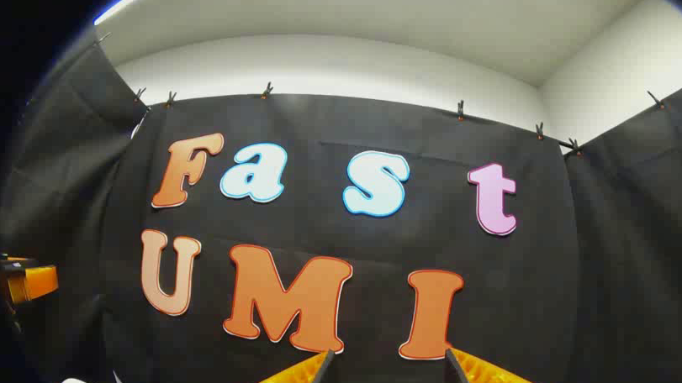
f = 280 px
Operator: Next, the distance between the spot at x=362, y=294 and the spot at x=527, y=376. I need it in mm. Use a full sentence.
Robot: The spot at x=527, y=376 lies at a distance from the spot at x=362, y=294 of about 653 mm.
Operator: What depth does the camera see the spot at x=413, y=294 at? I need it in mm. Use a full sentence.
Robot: In this image, the depth of the spot at x=413, y=294 is roughly 692 mm.
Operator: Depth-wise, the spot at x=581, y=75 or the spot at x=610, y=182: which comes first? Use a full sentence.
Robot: In the comparison between the spot at x=581, y=75 and the spot at x=610, y=182, the closer to the camera is the spot at x=610, y=182.
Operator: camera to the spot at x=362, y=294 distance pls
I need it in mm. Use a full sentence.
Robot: From the viewpoint of this photo, the spot at x=362, y=294 is 691 mm away.
